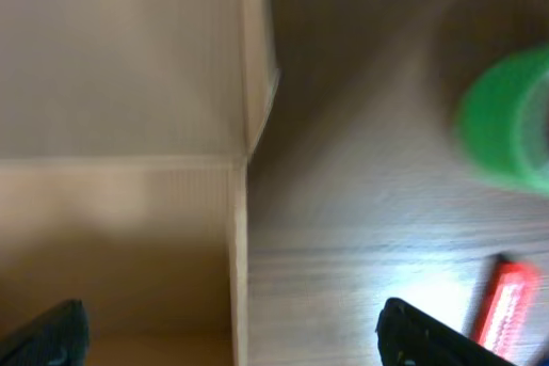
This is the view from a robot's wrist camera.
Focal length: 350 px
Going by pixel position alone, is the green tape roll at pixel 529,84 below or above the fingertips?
In the image, the green tape roll at pixel 529,84 is above the fingertips.
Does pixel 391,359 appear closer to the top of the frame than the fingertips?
No.
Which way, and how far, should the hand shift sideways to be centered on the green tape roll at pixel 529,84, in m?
Estimate: 0.160 m right.
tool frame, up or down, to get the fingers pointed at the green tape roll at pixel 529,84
Move up.
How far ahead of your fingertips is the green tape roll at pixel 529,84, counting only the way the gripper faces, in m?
About 0.124 m, forward only.
